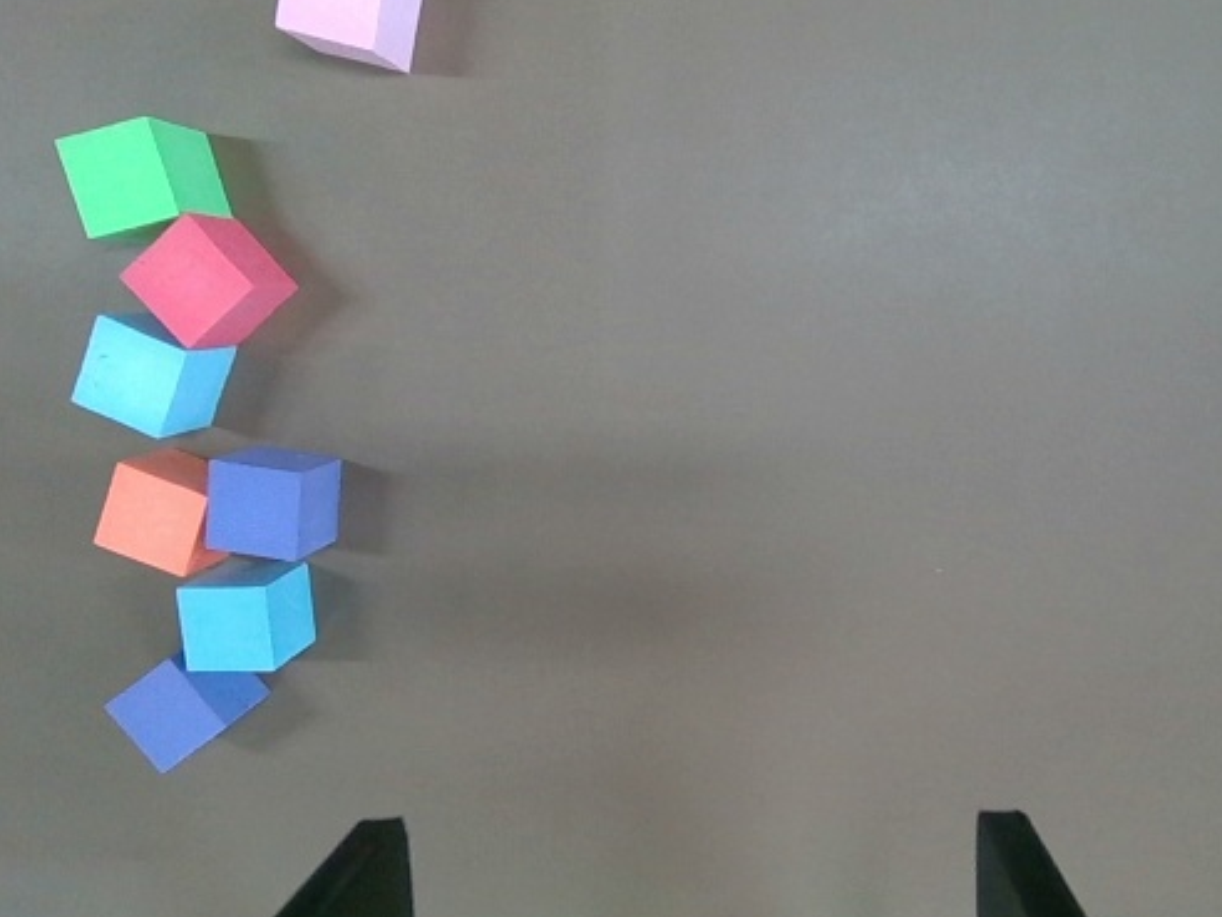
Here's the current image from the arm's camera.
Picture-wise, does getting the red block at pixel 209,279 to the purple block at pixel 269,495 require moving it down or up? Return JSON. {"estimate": "down"}
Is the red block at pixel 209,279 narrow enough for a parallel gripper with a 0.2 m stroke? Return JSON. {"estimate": true}
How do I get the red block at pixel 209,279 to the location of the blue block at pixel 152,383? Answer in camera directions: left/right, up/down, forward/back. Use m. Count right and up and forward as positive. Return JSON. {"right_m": -0.04, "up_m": -0.06, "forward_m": 0.01}
